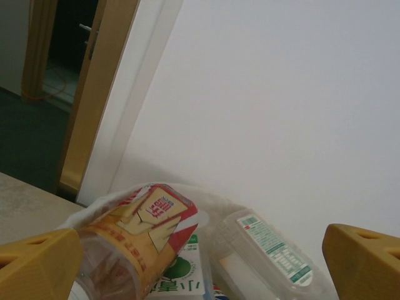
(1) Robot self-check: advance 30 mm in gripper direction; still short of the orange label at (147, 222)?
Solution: Yes.
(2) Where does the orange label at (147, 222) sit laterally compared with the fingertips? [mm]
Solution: Left 36 mm.
